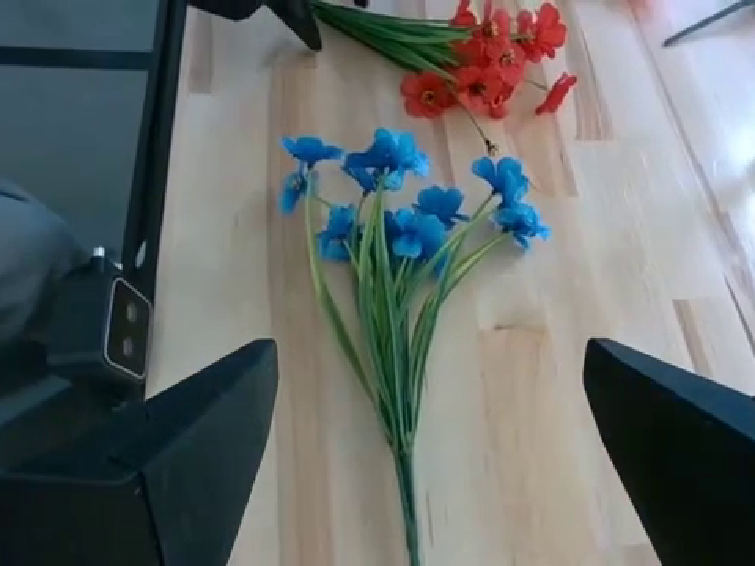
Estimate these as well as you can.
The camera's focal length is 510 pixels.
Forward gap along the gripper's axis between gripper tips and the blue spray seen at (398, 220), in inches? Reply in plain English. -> The axial distance from the jaws to the blue spray seen at (398, 220) is 7.2 in.
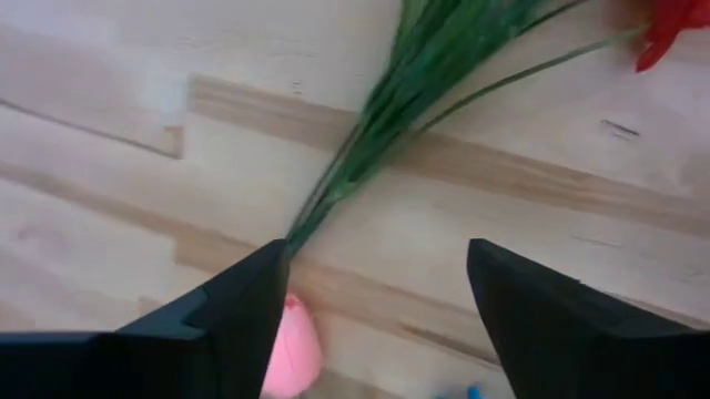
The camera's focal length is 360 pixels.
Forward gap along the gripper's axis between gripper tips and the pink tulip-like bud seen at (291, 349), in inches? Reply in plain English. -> The axial distance from the jaws to the pink tulip-like bud seen at (291, 349) is 1.3 in.
